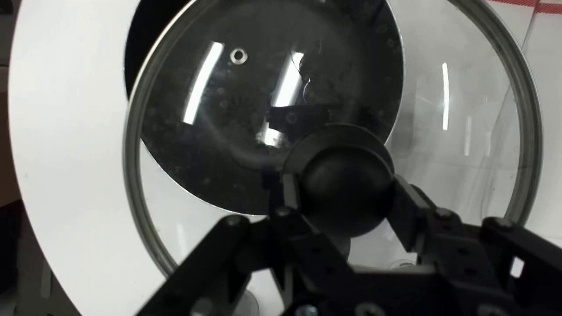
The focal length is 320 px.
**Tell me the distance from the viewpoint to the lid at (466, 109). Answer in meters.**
Roughly 0.361 meters from the viewpoint.

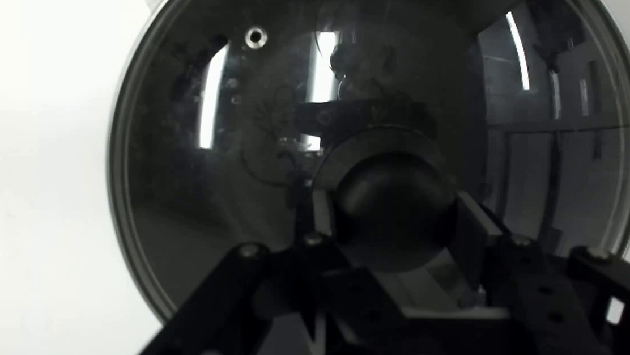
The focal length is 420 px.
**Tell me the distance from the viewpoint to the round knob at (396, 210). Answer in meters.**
Roughly 0.150 meters from the viewpoint.

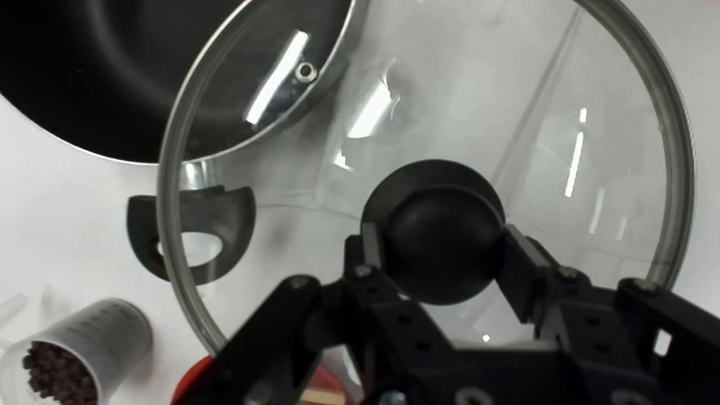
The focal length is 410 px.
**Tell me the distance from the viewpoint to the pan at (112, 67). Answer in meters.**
Roughly 0.329 meters from the viewpoint.

